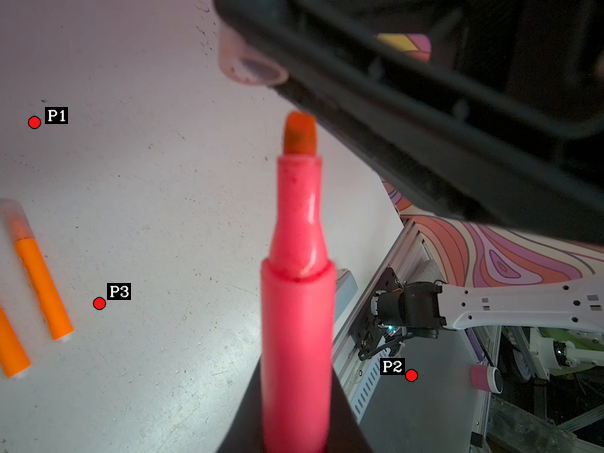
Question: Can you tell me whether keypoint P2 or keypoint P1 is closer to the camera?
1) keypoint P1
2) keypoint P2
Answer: 1) keypoint P1

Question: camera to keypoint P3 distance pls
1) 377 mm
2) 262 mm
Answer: 2) 262 mm

